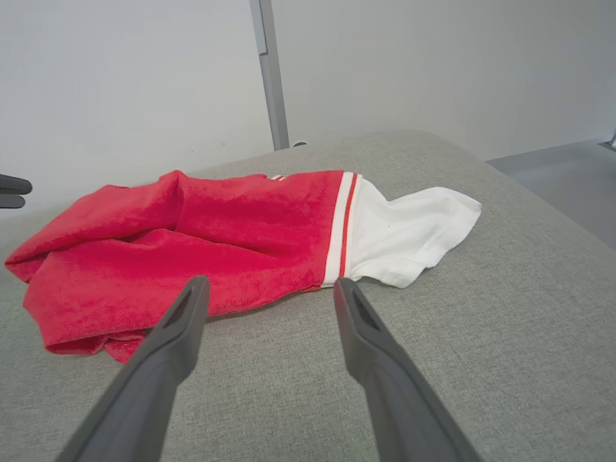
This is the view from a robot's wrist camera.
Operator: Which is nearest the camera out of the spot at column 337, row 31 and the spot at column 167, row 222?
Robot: spot at column 167, row 222
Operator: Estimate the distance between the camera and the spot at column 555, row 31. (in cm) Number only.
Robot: 78.5
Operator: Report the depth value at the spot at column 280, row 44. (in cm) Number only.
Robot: 62.3
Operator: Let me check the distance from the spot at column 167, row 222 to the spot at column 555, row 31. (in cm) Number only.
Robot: 96.9
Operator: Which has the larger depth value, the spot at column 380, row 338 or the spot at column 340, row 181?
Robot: spot at column 340, row 181
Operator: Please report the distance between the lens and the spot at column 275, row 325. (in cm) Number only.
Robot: 22.1
